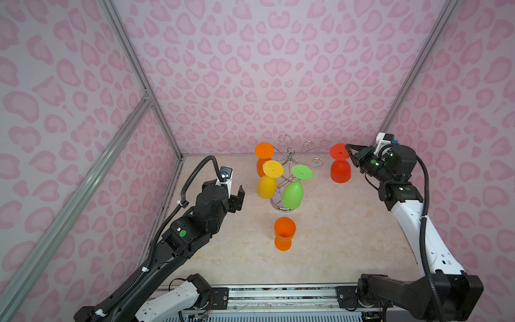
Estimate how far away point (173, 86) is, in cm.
93.7
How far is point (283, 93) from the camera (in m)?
0.977
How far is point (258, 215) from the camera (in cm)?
97.3
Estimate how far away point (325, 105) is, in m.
1.023
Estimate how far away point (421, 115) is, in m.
0.874
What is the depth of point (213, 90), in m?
0.957
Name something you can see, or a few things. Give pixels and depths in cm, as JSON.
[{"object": "orange plastic wine glass", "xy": [284, 226], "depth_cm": 77.6}]
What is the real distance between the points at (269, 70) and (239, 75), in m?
0.135
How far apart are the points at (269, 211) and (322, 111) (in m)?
0.587
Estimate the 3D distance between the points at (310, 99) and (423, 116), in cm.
49.3
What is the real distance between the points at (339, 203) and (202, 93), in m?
0.865
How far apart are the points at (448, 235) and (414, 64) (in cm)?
71.1
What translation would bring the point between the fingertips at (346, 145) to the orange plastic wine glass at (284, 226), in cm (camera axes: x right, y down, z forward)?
-22.2, 30.7, 4.4
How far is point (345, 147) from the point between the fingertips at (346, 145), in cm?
0.7
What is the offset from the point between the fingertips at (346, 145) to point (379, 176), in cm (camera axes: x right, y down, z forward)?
5.3, 10.9, -11.9
